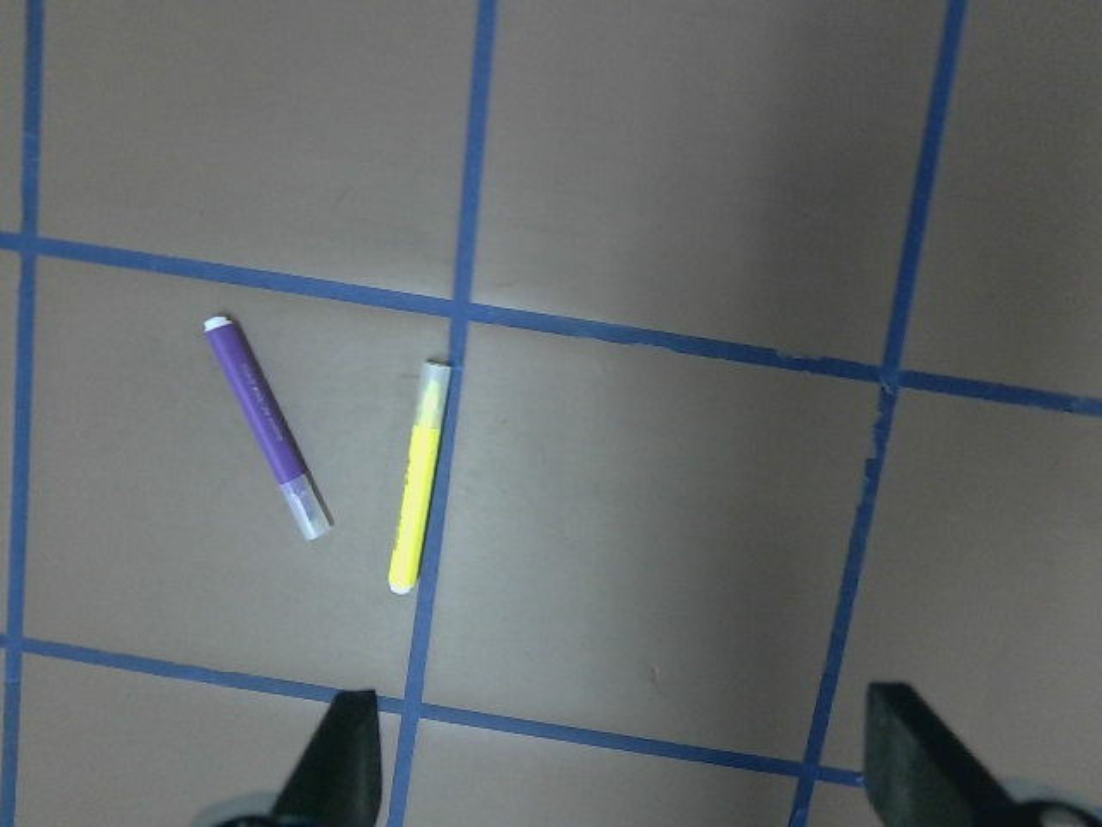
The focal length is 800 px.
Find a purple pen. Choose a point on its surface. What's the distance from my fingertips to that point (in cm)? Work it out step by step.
Where the fingertips would meet: pixel (617, 703), depth ≈ 16.0 cm
Purple pen: pixel (224, 335), depth ≈ 43.6 cm
Ahead = object depth - fingertip depth = 43.6 - 16.0 = 27.6 cm
Right of the fingertips ≈ -19.3 cm
Down from the fingertips ≈ -10.2 cm
Total distance = √(ahead² + right² + down²) = √(27.6² + (-19.3)² + (-10.2)²) = 35.2 cm
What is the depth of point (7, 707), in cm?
48.4
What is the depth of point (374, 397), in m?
0.45
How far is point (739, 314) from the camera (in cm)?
43.8
